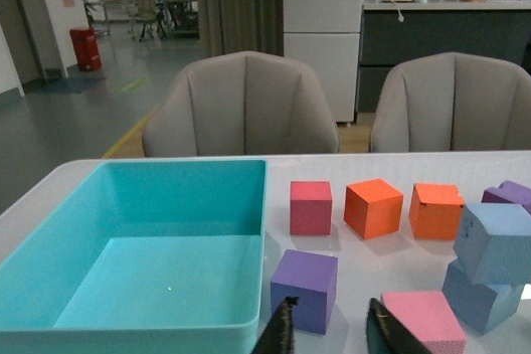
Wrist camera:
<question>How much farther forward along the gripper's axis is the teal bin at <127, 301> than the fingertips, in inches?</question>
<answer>Approx. 11.0 in.</answer>
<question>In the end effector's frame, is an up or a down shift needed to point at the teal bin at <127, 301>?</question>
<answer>In the gripper's own frame, the vertical direction toward the teal bin at <127, 301> is down.</answer>
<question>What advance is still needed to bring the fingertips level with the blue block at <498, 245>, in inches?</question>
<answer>About 8.9 in.</answer>
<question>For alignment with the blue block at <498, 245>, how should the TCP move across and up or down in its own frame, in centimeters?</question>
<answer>It's 19.1 cm to the right and 14.0 cm down in the gripper's frame.</answer>
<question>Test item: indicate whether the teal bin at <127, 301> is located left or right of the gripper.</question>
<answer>Should be left.</answer>
